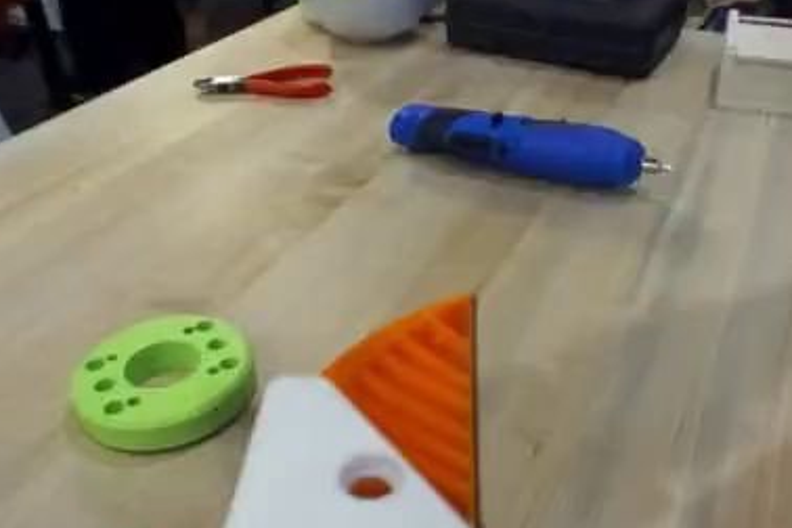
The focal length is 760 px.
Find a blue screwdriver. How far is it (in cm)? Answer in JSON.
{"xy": [550, 149], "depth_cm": 57.8}
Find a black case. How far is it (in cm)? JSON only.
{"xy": [606, 26], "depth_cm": 76.0}
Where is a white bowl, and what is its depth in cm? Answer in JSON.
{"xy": [365, 13], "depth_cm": 81.7}
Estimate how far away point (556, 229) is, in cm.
54.7
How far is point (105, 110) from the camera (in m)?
0.706
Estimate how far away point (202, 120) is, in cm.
69.2
